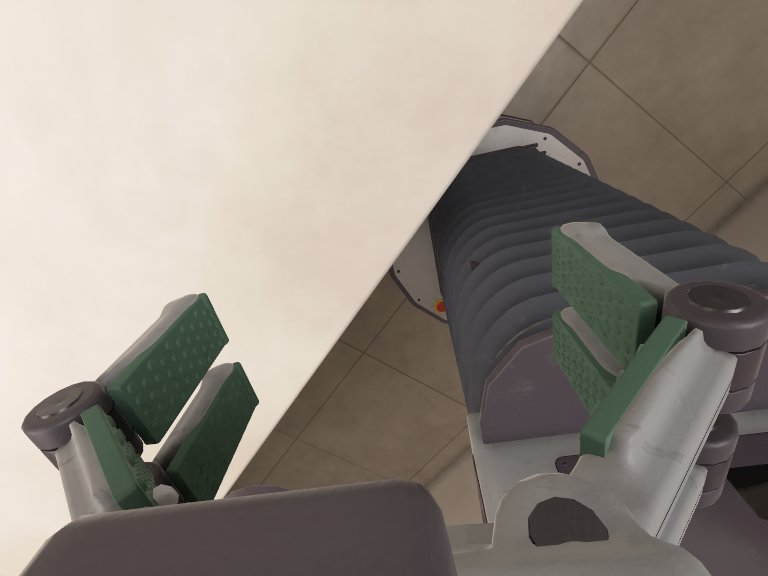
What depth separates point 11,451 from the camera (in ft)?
2.342

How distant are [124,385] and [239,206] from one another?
43.0cm

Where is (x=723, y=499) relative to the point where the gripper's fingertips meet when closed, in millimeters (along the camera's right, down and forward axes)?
(245, 140, 145)

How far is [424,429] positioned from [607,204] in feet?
4.793

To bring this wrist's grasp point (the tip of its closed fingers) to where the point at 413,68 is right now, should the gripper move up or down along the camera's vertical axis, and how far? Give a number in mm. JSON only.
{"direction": "up", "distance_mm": 245}

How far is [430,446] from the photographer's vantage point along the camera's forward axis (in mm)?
1809

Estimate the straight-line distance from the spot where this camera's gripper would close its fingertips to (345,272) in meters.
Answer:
0.396

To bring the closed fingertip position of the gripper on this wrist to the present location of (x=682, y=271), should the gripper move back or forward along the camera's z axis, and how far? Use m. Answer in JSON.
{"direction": "forward", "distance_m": 0.205}

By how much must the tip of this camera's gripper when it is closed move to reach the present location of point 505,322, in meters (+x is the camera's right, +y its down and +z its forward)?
(0.113, 0.019, 0.227)

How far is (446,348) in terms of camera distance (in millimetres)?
1542

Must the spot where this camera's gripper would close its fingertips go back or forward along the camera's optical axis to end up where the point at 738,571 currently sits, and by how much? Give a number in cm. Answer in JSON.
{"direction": "forward", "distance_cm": 10.8}

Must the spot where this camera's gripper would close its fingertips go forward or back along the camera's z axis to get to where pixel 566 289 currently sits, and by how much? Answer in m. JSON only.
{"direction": "back", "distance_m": 0.023}

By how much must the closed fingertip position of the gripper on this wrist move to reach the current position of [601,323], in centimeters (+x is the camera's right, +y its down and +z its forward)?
(5.3, -0.4, -4.0)

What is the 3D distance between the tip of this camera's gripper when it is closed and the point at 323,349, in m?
0.469

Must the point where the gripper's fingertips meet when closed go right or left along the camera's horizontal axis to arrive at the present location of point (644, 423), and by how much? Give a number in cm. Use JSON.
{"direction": "right", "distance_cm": 3.6}

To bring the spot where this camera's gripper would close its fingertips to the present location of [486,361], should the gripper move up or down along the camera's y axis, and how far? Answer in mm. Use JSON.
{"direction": "down", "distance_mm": 58}

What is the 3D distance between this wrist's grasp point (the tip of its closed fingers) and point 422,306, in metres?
1.025

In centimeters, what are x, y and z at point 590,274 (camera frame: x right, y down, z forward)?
(5.1, -0.3, 9.6)

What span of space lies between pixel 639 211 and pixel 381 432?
153.7cm

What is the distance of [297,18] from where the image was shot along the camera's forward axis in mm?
393
